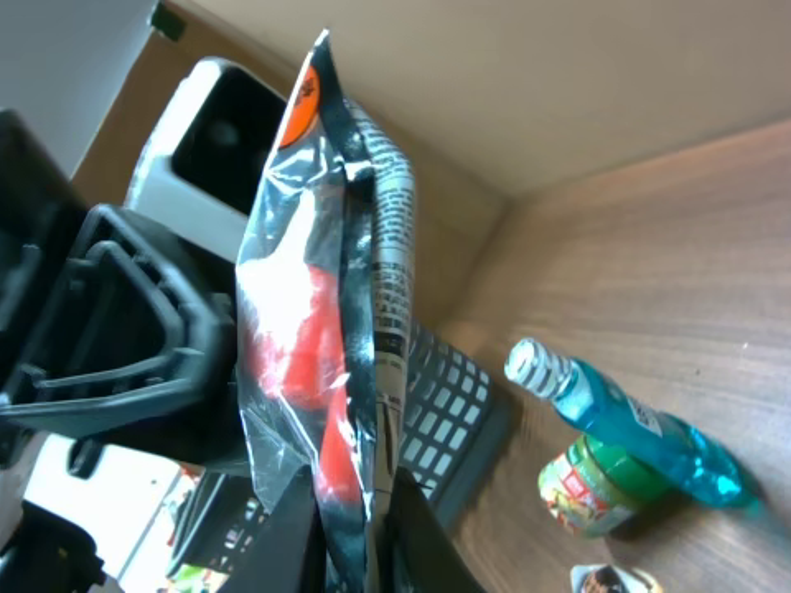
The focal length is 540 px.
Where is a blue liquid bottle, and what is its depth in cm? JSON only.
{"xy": [562, 379], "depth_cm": 35.0}
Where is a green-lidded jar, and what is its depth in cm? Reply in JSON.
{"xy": [599, 485], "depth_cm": 39.8}
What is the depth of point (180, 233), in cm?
19.5
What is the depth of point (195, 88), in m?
0.193
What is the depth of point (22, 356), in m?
0.148
